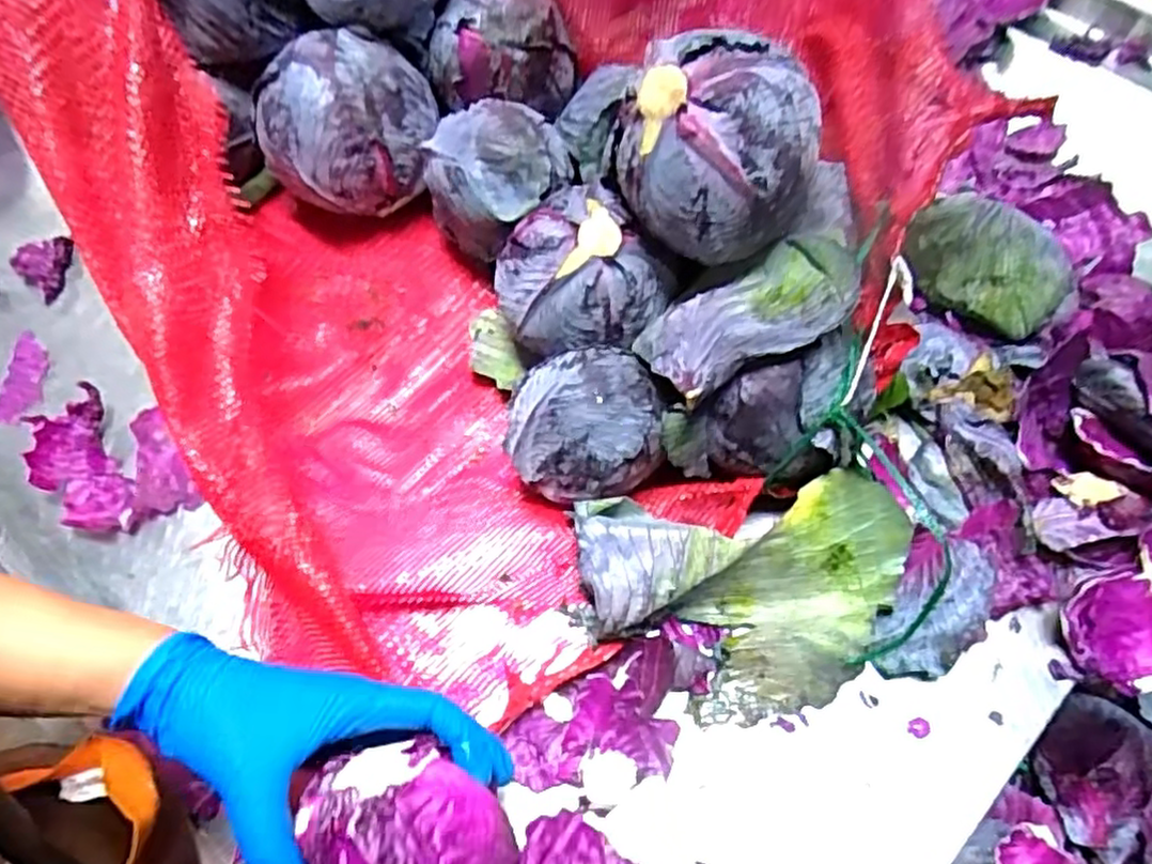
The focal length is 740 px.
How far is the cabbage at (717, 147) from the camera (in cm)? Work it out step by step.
Edge pixels: (717, 29), (717, 266)
Actual size ≈ 15.6 cm
Apparent size = 266 - 29 = 237 px
Depth = focal length · actual size / apparent size = 740 · 15.6 / 237 = 48.7 cm
